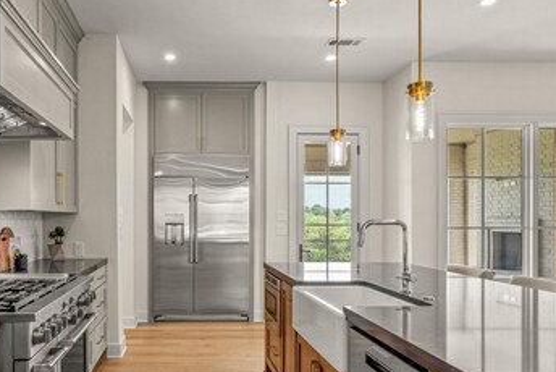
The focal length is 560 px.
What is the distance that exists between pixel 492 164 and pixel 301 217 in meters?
2.02

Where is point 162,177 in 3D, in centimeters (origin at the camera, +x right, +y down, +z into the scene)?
(-131, -10, 622)

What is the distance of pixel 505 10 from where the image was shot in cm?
476

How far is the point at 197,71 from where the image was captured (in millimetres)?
6052

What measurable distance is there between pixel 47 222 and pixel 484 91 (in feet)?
14.8

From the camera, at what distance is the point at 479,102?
6.20 metres

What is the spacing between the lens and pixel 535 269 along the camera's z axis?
6.18 meters

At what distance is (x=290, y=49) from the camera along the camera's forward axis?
5435mm

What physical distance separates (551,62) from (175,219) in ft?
13.7

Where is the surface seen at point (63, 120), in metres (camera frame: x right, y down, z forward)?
(-1.14, -0.35, 2.87)

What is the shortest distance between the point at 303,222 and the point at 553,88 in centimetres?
285

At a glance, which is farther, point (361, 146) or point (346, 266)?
point (361, 146)

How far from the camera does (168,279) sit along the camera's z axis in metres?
6.18

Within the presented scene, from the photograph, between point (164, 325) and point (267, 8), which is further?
point (164, 325)

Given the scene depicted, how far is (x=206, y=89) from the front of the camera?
6.51 m

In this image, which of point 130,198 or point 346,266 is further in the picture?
point 130,198

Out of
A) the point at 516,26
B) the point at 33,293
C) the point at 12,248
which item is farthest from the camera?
the point at 516,26

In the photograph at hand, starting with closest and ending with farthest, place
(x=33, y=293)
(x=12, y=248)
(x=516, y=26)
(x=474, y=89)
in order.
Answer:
1. (x=33, y=293)
2. (x=12, y=248)
3. (x=516, y=26)
4. (x=474, y=89)

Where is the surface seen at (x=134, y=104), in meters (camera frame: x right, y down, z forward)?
(-1.62, -0.92, 6.23)

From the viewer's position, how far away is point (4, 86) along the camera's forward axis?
1904mm

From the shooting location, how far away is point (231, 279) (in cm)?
633

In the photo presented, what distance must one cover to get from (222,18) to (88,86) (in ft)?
4.12

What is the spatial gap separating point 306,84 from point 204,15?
2514 millimetres
